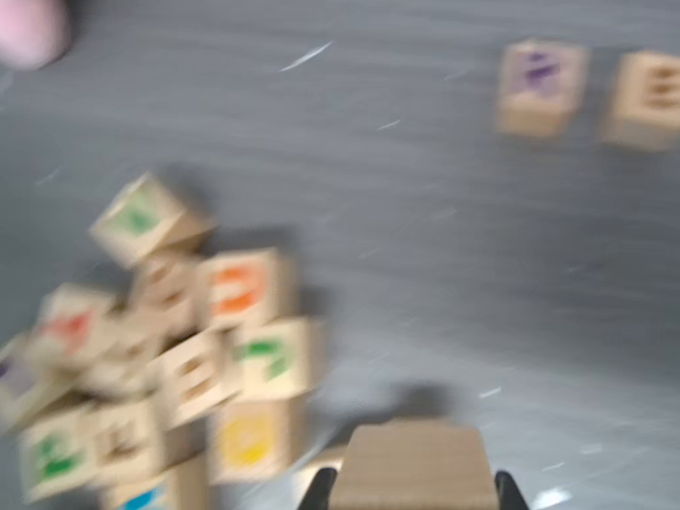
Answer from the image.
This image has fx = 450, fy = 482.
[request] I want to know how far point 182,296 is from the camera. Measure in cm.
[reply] Close to 22.3 cm.
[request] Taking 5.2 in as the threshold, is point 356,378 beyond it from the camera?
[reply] yes
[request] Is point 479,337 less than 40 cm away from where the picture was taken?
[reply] yes
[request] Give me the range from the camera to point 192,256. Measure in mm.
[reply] I'd estimate 257 mm.
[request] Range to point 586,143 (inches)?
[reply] It's about 7.8 in away.
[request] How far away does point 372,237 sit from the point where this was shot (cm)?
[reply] Maybe 22.8 cm.
